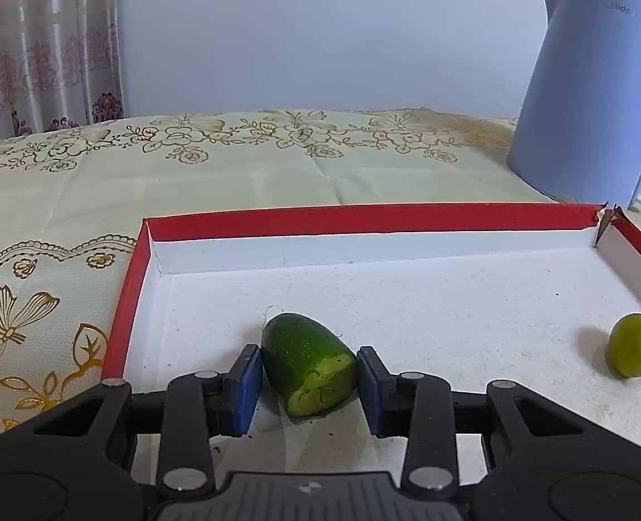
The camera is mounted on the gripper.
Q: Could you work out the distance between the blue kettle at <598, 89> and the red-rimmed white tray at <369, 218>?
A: A straight line from the blue kettle at <598, 89> to the red-rimmed white tray at <369, 218> would be 10.6 inches long.
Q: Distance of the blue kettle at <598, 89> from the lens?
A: The blue kettle at <598, 89> sits 11.6 inches from the camera.
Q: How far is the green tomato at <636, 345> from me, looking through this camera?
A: Along the camera's viewing axis, the green tomato at <636, 345> is 6.6 inches out.
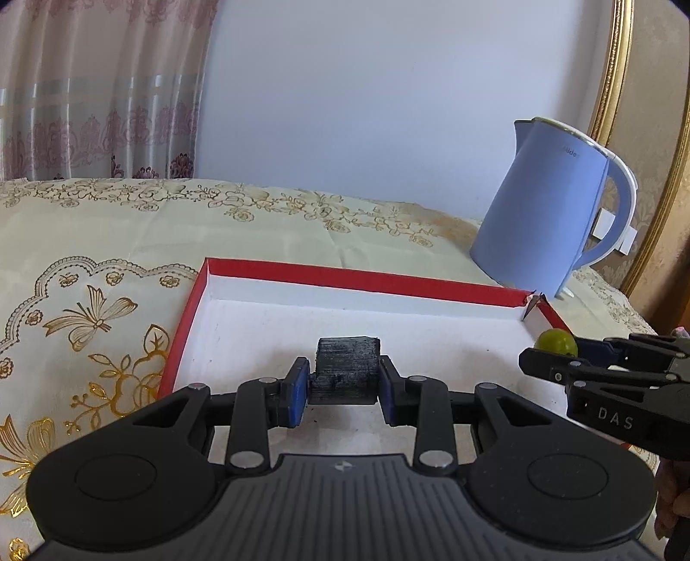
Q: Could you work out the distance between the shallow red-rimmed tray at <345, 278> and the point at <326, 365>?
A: A straight line from the shallow red-rimmed tray at <345, 278> to the point at <326, 365> would be 4.7 inches long.
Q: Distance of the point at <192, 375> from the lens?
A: The point at <192, 375> sits 6.9 inches from the camera.
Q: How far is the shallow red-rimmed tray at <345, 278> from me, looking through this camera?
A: Along the camera's viewing axis, the shallow red-rimmed tray at <345, 278> is 10.0 inches out.
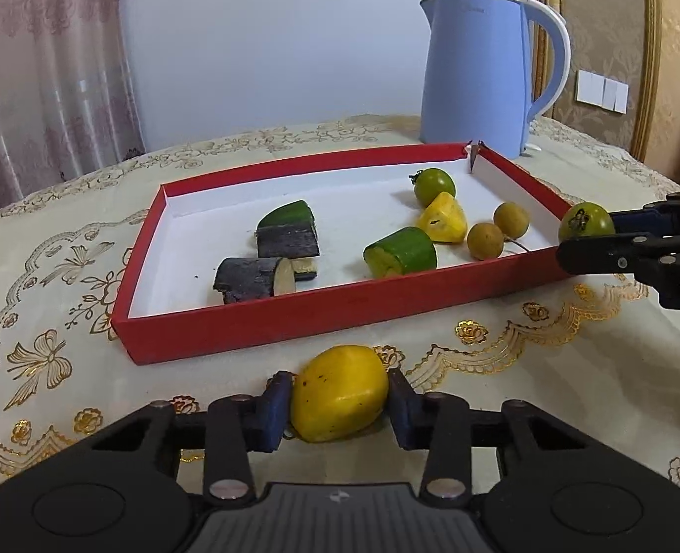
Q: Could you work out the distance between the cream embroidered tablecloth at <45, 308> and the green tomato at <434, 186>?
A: A straight line from the cream embroidered tablecloth at <45, 308> to the green tomato at <434, 186> would be 13.0 inches long.
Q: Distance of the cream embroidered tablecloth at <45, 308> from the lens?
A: The cream embroidered tablecloth at <45, 308> sits 8.7 inches from the camera.
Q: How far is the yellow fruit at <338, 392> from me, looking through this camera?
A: Along the camera's viewing axis, the yellow fruit at <338, 392> is 5.1 inches out.
